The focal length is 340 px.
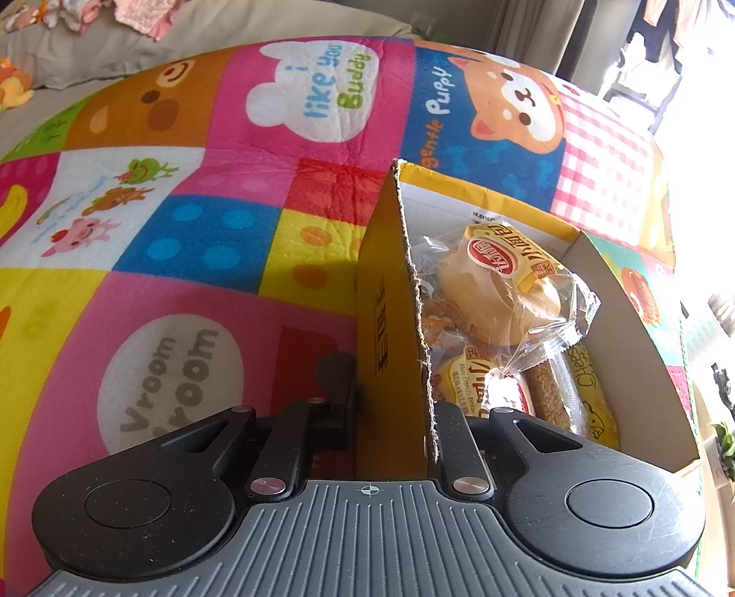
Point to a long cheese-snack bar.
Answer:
(573, 391)

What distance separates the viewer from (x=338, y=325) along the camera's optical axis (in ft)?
0.631

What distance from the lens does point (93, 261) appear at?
171 mm

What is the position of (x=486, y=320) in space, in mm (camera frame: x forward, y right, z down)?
(150, 53, 7)

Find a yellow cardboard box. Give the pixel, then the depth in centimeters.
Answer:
[391,321], 11.6 centimeters

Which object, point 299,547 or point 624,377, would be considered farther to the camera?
point 624,377

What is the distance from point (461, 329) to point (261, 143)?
0.897 ft

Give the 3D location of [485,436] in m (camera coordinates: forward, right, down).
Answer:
(0.084, 0.031, 0.036)

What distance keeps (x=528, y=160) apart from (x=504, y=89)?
0.297 feet

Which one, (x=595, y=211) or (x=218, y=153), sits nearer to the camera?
(x=218, y=153)

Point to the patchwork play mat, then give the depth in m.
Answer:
(183, 229), 0.210 m

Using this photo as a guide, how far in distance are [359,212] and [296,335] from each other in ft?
0.457

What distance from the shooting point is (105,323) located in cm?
14.5

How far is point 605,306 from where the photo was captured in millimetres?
175

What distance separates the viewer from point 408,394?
3.53 inches

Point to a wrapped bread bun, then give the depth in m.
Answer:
(500, 285), 0.148 m

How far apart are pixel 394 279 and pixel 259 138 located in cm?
26.7

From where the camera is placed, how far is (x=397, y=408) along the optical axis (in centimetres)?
9.5

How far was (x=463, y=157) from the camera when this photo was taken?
33.6cm

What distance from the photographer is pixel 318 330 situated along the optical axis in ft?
0.612
